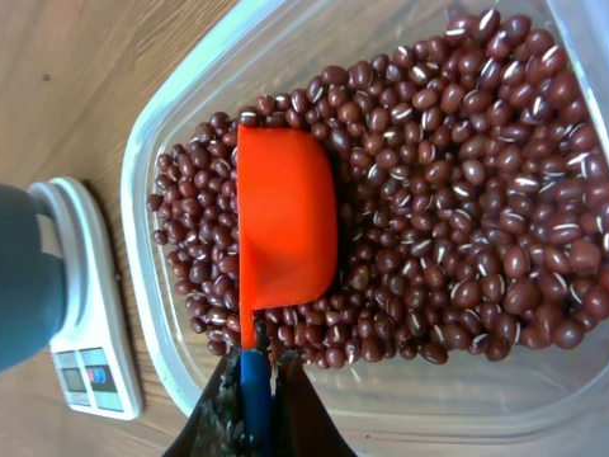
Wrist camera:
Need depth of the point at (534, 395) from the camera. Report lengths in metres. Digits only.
0.136
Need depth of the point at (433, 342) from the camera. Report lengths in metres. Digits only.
0.121
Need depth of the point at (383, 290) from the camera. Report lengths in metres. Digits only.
0.129
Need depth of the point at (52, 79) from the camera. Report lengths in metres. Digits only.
0.414
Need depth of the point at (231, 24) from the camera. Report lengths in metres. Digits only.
0.109
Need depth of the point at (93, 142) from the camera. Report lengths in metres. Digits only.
0.354
